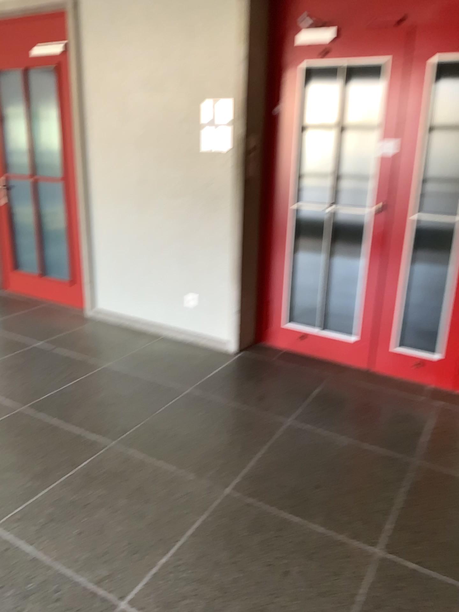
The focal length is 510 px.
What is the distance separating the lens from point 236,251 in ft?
11.7

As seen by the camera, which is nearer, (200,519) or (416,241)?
(200,519)

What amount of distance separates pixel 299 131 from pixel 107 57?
1.53 metres

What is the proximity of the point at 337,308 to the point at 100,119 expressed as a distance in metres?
2.26

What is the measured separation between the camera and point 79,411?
9.33ft

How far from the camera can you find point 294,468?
7.92 ft

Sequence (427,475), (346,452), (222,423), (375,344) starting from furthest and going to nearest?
(375,344) > (222,423) > (346,452) > (427,475)

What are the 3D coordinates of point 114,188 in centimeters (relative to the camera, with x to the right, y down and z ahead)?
(-90, -90, 397)

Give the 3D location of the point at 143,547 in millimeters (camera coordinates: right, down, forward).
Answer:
(-328, 915, 1921)

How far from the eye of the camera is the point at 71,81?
3955 millimetres

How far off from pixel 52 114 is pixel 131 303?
5.52ft

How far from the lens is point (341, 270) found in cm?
343

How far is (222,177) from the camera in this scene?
136 inches

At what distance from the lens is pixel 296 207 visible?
138 inches

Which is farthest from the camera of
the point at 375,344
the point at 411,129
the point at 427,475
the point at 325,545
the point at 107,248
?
the point at 107,248

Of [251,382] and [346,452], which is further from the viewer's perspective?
[251,382]

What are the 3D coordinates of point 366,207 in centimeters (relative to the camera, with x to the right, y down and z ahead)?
(86, -61, 323)

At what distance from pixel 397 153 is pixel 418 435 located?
164 cm

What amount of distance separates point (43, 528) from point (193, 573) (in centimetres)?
64

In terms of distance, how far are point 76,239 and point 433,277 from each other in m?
2.86

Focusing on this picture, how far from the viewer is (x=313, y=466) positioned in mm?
2434

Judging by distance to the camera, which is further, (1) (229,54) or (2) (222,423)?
(1) (229,54)

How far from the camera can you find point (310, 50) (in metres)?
3.17
